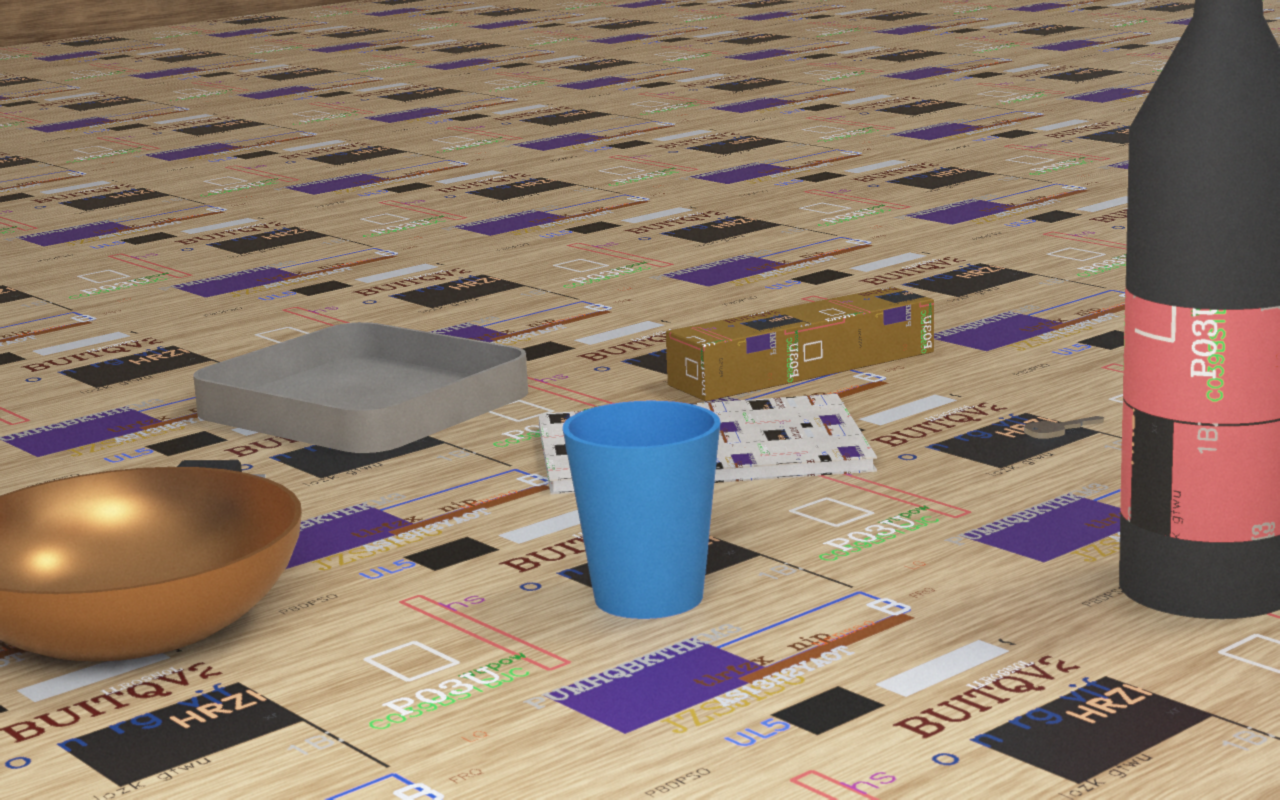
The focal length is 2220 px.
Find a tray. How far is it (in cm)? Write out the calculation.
Location: (361, 382)
Endpoints: (195, 387), (527, 387)
Apparent size = 527 - 195 = 332 px
True size ≈ 21.8 cm
Depth = focal length × true size / apparent size = 2220 × 21.8 / 332 = 145.8 cm
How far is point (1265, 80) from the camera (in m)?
1.018
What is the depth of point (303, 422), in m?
1.406
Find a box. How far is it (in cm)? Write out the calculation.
Location: (799, 342)
Endpoints: (793, 306), (808, 378)
Apparent size = √((808 - 793)² + (378 - 306)²) = 74 px
True size ≈ 5.3 cm
Depth = focal length × true size / apparent size = 2220 × 5.3 / 74 = 159.0 cm
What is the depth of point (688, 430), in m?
1.135
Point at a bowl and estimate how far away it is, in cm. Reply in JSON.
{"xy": [138, 549], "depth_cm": 118.2}
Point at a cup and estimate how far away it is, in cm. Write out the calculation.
Location: (644, 502)
Endpoints: (641, 401), (641, 618)
Apparent size = 618 - 401 = 217 px
True size ≈ 11.4 cm
Depth = focal length × true size / apparent size = 2220 × 11.4 / 217 = 116.6 cm
